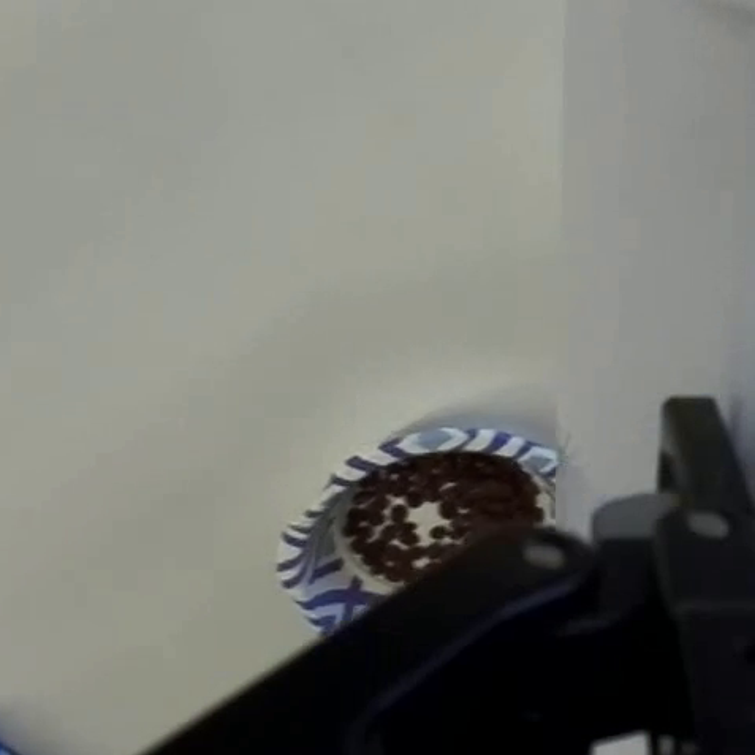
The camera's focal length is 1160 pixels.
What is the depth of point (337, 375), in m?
0.50
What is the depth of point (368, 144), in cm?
44.4
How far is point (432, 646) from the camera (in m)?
0.10
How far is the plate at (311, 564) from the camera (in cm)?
51.5
